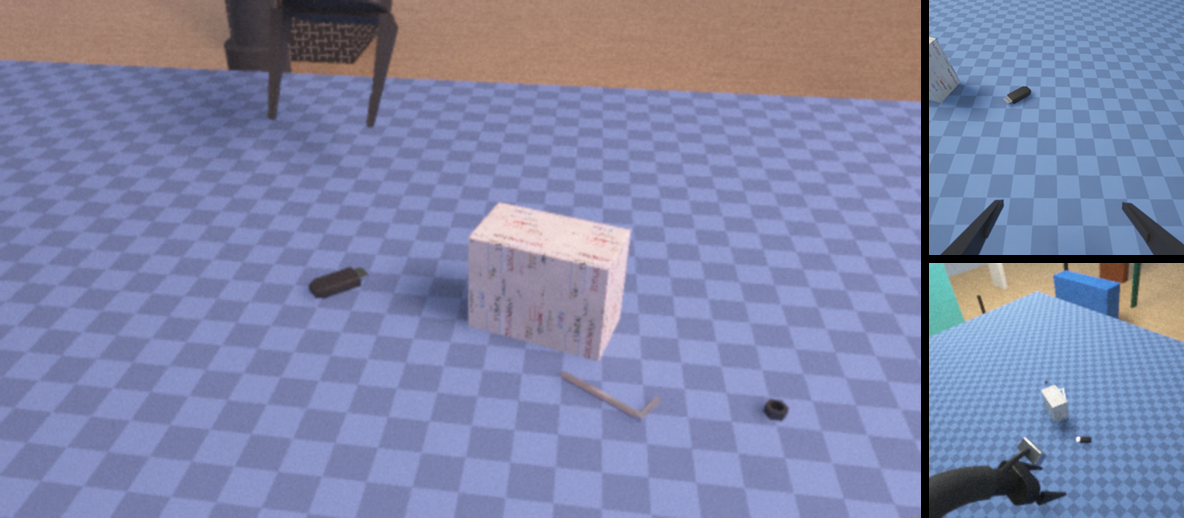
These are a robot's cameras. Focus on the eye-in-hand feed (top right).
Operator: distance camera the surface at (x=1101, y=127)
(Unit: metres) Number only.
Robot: 0.247
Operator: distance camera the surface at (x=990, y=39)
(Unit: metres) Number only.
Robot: 0.375
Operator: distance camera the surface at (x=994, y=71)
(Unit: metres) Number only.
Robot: 0.309
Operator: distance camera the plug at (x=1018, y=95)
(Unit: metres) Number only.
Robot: 0.261
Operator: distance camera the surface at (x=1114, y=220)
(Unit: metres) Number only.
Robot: 0.176
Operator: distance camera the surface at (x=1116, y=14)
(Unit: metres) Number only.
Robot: 0.488
